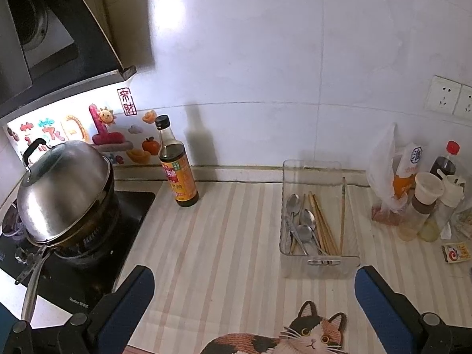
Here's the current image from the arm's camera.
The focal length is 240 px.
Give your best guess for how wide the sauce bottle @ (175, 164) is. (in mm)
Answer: 62 mm
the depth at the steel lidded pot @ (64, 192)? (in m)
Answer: 0.401 m
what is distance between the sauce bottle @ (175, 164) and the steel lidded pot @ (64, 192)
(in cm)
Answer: 26.3 cm
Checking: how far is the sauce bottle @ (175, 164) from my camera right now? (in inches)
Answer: 20.6 in
